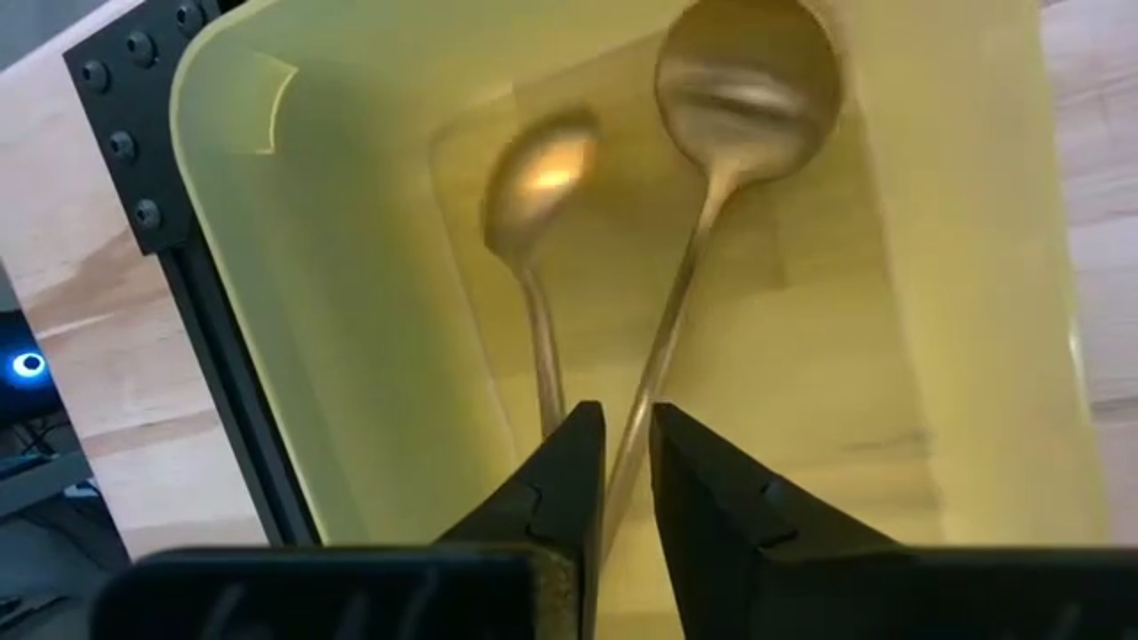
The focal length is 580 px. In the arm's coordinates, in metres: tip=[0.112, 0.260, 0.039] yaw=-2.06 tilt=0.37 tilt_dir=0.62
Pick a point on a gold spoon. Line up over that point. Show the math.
Gold spoon: at (749, 80)
Going straight down, the gripper lands at: (668, 370)
Offset right in the picture: about 0.018 m
Offset up in the picture: about 0.065 m
Picture right, in the arm's axes = (cos(yaw), sin(yaw)) = (cos(-2.06), sin(-2.06)) = (-0.470, -0.883)
Picture up, in the arm's axes = (-sin(yaw), cos(yaw)) = (0.883, -0.470)
Move = offset right * picture right + offset up * picture up = 0.018 * (-0.470, -0.883) + 0.065 * (0.883, -0.470) = (0.049, -0.046) m
Target = tip + move = (0.112, 0.260) + (0.049, -0.046) = (0.161, 0.214) m
Length of the move = sqrt(0.049^2 + (-0.046)^2) = 0.067 m
Lined up to begin with (within 0.02 m)? 0.067 >= 0.02, so no
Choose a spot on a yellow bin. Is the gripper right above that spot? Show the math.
Yellow bin: at (879, 354)
Going straight down, the gripper lands at: (668, 370)
Offset right in the picture: about 0.048 m
Offset up in the picture: about 0.007 m
Picture right, in the arm's axes = (cos(yaw), sin(yaw)) = (cos(-2.06), sin(-2.06)) = (-0.470, -0.883)
Picture up, in the arm's axes = (-sin(yaw), cos(yaw)) = (0.883, -0.470)
Move = offset right * picture right + offset up * picture up = 0.048 * (-0.470, -0.883) + 0.007 * (0.883, -0.470) = (-0.016, -0.046) m
Target = tip + move = (0.112, 0.260) + (-0.016, -0.046) = (0.096, 0.214) m
Length of the move = sqrt((-0.016)^2 + (-0.046)^2) = 0.049 m
Lined up (within 0.02 m)? 0.049 >= 0.02, so no
